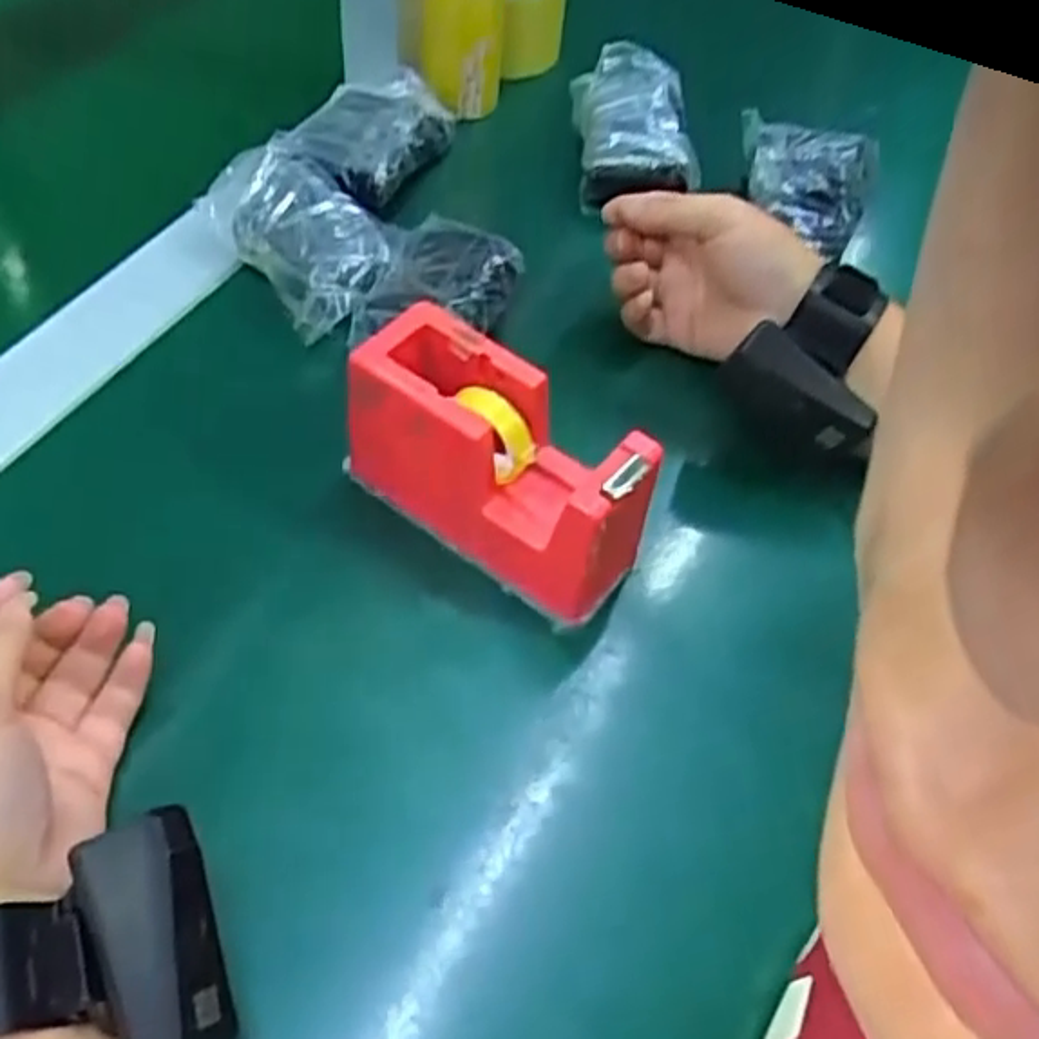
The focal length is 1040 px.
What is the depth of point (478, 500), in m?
0.413
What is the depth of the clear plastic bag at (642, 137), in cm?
59.3
